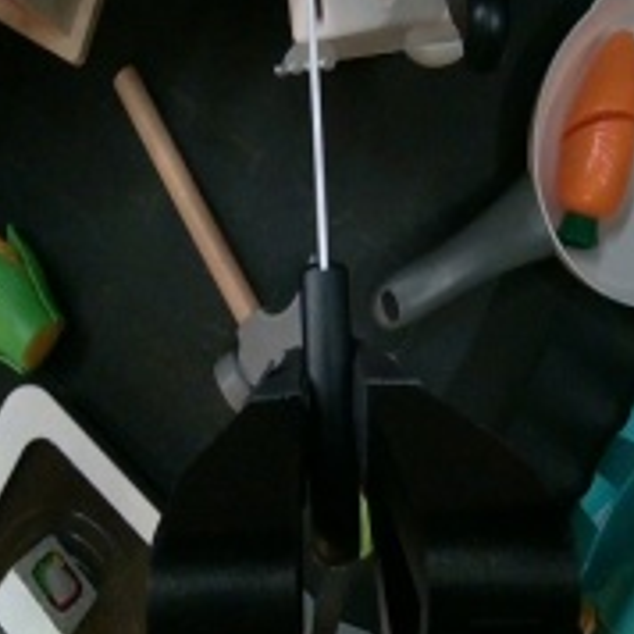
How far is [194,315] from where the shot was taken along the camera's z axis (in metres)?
0.316

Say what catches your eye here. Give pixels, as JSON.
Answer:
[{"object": "cleaver", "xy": [318, 105]}]

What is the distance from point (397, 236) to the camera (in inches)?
11.99

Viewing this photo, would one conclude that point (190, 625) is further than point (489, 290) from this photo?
No

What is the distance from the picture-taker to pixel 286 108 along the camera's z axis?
0.306m

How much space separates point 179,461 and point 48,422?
73 millimetres

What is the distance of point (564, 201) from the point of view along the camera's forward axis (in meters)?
0.276

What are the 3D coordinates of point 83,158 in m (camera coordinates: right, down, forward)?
(-0.135, -0.069, 0.317)

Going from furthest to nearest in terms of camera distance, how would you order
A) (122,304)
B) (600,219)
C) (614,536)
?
(122,304) > (600,219) > (614,536)

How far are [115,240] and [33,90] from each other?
82mm

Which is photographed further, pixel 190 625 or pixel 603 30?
pixel 603 30

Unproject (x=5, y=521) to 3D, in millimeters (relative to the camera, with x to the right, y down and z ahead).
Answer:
(-171, 84, 300)

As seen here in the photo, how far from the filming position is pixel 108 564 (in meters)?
0.296

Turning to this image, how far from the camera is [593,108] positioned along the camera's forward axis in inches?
10.53

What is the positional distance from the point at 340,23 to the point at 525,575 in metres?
0.168

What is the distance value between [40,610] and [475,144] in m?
0.279

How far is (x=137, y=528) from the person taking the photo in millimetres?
292

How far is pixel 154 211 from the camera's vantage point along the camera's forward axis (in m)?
0.315
